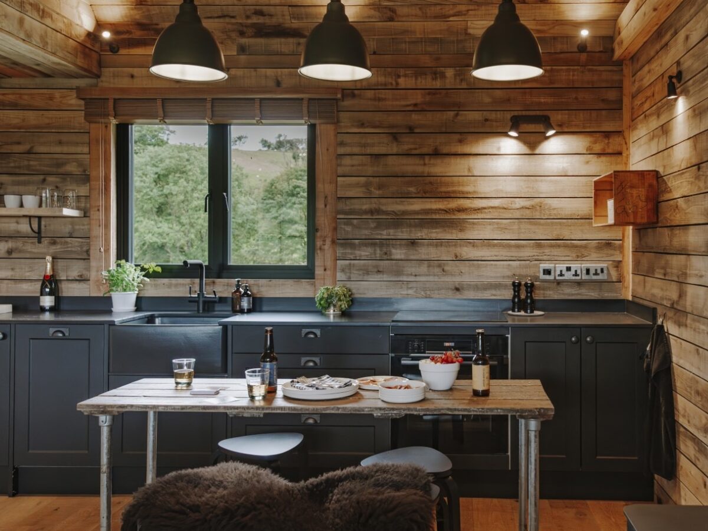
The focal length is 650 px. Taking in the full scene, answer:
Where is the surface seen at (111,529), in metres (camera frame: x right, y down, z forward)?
(-1.14, 1.24, 3.03)

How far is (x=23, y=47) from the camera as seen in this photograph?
3.55 meters

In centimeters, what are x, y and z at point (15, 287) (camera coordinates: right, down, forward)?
(-221, 14, 419)

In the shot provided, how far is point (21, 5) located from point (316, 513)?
129 inches

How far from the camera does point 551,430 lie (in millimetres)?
3538

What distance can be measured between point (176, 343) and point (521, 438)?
6.73 ft

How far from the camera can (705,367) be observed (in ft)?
9.13

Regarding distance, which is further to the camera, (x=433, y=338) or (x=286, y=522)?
(x=433, y=338)

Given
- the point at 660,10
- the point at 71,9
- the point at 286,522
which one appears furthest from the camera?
the point at 71,9

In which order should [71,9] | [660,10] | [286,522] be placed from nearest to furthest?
[286,522]
[660,10]
[71,9]

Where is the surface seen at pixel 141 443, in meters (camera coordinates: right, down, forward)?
(-1.17, 0.99, 3.57)

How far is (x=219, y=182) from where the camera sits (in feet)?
14.2

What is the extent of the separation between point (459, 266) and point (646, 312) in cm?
111

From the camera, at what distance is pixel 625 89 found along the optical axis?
404 cm

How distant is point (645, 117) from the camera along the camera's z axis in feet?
12.1

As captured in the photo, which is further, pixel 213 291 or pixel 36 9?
pixel 213 291

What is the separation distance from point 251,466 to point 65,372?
2.41 meters

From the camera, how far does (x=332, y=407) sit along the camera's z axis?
2.14 m

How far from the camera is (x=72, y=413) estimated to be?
11.7 feet

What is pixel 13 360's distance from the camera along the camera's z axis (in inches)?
140

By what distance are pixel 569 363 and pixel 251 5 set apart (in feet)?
9.59

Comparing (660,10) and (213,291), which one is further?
(213,291)

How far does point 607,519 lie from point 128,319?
278 centimetres
